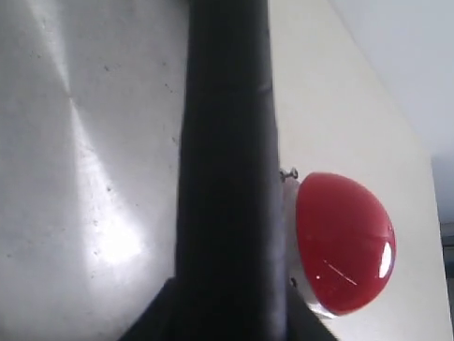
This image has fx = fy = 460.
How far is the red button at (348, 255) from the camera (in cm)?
28.1
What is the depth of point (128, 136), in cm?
21.2
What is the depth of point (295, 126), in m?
0.382
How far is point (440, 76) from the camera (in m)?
0.642
